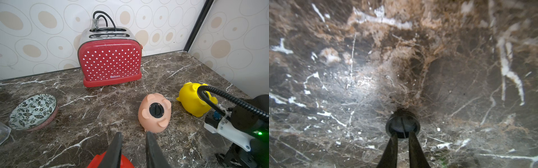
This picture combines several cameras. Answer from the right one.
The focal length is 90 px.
> Say the depth of the point at x=314, y=17. (in cm)
The depth is 6.6 cm.
> What's the distance between the black plug located at x=402, y=123 and the point at x=484, y=122 in cm?
My estimate is 9.9 cm.
> Depth of the black plug located at x=402, y=123 from the viewer in cm?
Somewhere near 10.4 cm.
> Which is the more distant of the point at x=436, y=51 and the point at x=320, y=158?
The point at x=320, y=158, it's more distant.
> What's the depth to the point at x=484, y=122 in cm?
Roughly 11.2 cm.
> How far off is the point at x=507, y=115 from whoever took this picture in cm?
Roughly 10.9 cm from the viewpoint.
